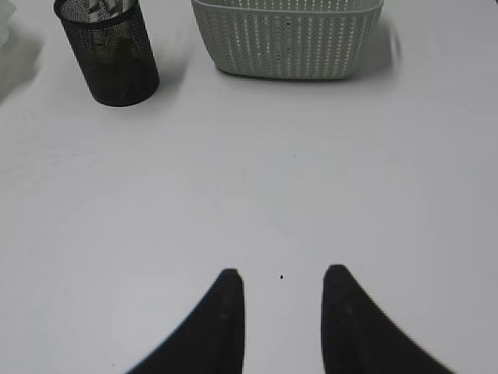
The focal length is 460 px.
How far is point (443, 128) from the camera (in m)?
0.474
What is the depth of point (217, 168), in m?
0.440
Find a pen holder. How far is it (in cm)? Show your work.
Position in the image: (108, 52)
Edge pixels: (76, 57), (148, 38)
Span in pixels = √((148 - 76)² + (57 - 38)²) = 74 px
Real span ≈ 7.2 cm
Depth = focal length × real span / span in pixels = 460 × 7.2 / 74 = 44.8 cm
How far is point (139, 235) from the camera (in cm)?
39.4
